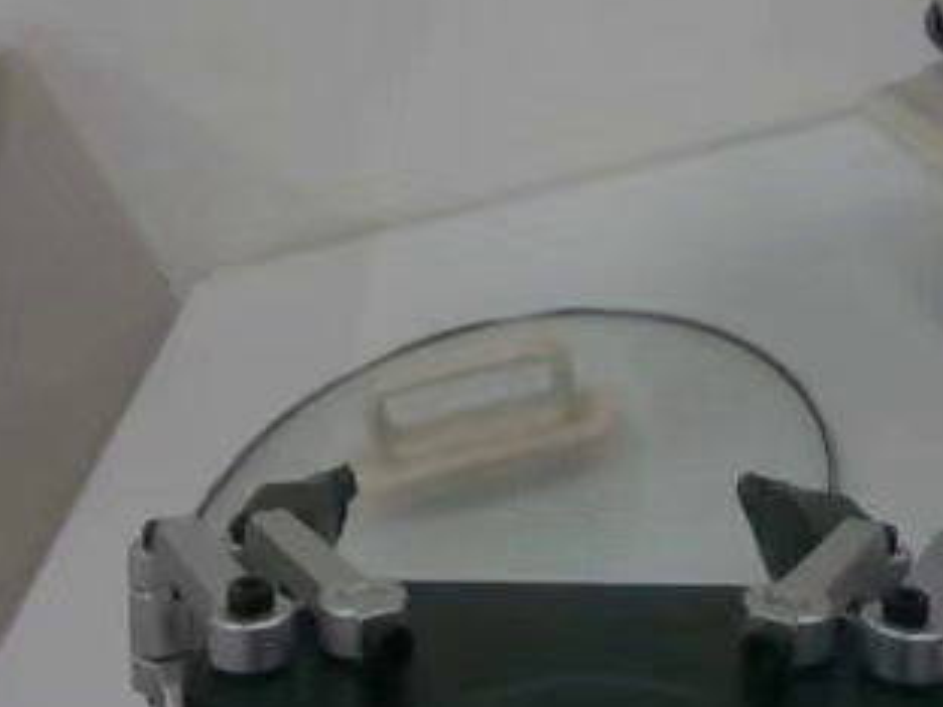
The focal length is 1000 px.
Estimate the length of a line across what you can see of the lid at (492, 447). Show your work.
Actual span ~ 27.2 cm
Opposite edges: (249, 447), (826, 447)
Span in pixels = 826 - 249 = 577 px
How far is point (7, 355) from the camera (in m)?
0.75
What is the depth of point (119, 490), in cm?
48.8
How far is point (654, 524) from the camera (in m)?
0.39
